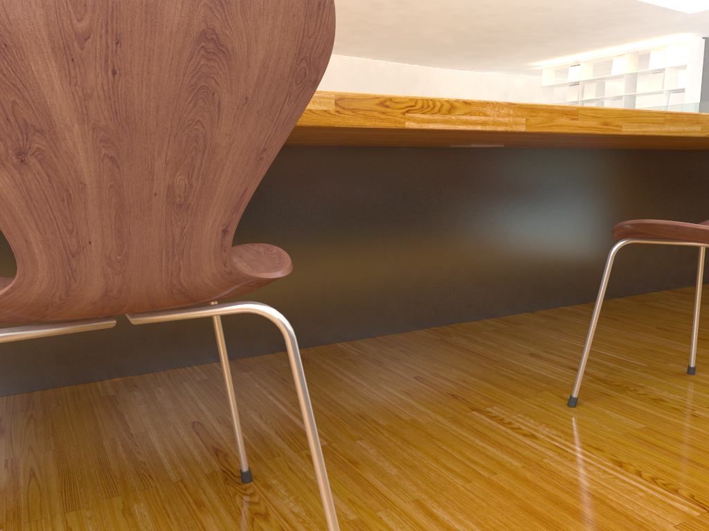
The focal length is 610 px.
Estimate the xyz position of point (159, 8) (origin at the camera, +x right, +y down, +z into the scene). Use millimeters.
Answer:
(-157, -207, 493)

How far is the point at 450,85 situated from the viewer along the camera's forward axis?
470 inches

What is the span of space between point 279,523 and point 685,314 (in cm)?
172

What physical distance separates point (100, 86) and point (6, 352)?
3.58 feet

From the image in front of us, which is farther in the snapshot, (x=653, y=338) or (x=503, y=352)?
(x=653, y=338)

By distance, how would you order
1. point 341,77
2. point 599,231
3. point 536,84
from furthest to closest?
point 536,84 > point 341,77 > point 599,231

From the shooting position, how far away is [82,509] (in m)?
0.91

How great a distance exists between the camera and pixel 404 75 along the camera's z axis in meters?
11.4

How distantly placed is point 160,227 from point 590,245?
1.96 meters

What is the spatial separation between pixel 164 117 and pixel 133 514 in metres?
0.64

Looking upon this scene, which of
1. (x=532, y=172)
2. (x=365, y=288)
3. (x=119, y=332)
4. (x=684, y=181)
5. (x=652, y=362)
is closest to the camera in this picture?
(x=119, y=332)

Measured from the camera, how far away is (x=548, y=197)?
2.09 m

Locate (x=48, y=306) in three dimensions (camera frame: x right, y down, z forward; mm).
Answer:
(-264, 36, 530)

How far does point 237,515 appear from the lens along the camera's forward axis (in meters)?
0.89

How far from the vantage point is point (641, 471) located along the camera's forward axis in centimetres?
101

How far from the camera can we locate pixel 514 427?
46.8 inches

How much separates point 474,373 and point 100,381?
898 mm

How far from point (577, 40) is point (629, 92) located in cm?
147

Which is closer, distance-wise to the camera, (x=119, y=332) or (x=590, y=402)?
(x=590, y=402)

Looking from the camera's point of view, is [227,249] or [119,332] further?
[119,332]

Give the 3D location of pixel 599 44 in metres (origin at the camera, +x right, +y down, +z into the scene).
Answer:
(3.79, -3.42, 9.49)

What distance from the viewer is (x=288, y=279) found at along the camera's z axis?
1663 millimetres

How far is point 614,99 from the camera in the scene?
10.2 meters
